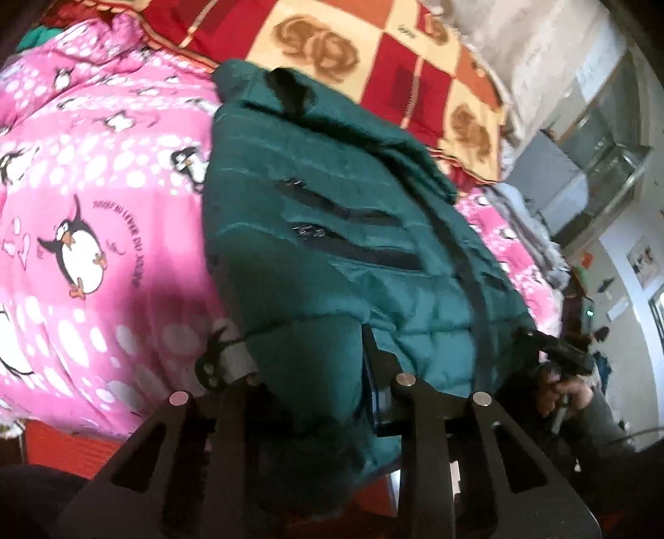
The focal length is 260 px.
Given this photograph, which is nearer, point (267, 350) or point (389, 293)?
point (267, 350)

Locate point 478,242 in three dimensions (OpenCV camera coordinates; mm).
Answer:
(238, -46, 356)

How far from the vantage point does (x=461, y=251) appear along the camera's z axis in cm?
25.4

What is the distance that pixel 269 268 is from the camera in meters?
0.102

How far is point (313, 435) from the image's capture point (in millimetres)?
71

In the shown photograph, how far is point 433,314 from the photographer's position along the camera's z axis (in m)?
0.165

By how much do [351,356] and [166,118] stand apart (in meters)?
0.242

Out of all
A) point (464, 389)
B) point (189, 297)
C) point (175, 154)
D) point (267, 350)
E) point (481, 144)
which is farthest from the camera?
point (481, 144)

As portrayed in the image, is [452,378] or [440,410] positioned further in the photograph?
[452,378]

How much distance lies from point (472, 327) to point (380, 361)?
0.145 metres

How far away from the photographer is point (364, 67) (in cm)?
44.9

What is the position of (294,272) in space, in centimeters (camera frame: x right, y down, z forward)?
(-1.4, 0.0, 10.2)

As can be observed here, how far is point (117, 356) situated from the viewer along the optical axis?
0.297 ft

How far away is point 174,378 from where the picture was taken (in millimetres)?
107

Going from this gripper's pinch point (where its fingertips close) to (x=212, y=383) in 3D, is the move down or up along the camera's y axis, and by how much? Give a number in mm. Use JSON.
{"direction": "down", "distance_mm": 25}

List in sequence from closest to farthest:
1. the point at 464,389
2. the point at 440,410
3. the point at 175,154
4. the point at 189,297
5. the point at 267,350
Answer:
the point at 440,410 < the point at 267,350 < the point at 189,297 < the point at 175,154 < the point at 464,389

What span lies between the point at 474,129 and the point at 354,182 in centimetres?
70.9

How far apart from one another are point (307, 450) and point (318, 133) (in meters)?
0.269

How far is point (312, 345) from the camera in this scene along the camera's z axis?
0.270 feet

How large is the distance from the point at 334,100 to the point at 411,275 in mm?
210

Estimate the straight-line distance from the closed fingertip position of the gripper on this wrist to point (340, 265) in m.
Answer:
0.041

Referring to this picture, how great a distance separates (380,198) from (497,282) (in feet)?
0.744

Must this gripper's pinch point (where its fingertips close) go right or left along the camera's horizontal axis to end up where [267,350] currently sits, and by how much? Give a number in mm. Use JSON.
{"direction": "left", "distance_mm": 21}

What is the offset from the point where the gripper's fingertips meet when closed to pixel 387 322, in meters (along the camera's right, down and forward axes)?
(0.035, -0.005, 0.016)

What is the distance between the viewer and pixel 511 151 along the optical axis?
0.814m

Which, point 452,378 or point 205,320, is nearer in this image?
point 205,320

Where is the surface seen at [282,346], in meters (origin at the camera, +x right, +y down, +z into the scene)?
(-0.016, 0.025, 0.082)
